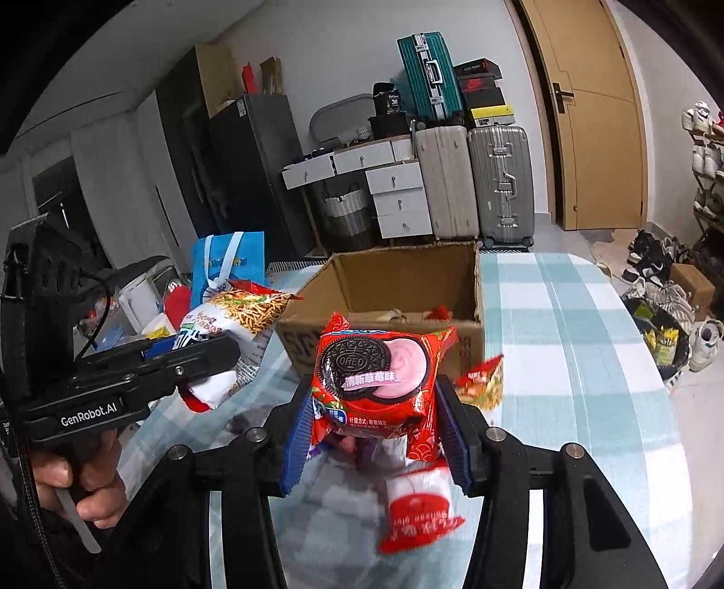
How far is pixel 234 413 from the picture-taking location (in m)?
0.309

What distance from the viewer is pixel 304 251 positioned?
6.822 ft

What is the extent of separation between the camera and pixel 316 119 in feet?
5.849

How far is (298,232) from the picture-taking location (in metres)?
1.999

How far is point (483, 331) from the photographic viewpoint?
18.2cm

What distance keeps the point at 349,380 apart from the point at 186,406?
0.376 metres

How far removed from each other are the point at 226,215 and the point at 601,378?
8.450ft

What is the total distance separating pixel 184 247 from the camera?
254.1 cm

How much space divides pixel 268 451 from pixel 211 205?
8.769 ft

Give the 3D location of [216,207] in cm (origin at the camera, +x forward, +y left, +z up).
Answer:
(205.6, 142.6, 94.4)

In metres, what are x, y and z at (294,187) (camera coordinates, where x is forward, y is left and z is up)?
(1.906, 0.620, 0.956)

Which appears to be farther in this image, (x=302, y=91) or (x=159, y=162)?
(x=159, y=162)

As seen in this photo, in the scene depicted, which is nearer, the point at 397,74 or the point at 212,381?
the point at 212,381

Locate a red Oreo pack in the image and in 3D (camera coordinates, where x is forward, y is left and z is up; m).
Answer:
(376, 376), at (0.101, 0.000, -0.024)

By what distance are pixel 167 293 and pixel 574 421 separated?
987 millimetres

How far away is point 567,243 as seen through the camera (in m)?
1.486

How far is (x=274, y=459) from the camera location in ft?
0.207

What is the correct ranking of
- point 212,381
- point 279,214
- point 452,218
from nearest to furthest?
point 212,381 → point 452,218 → point 279,214
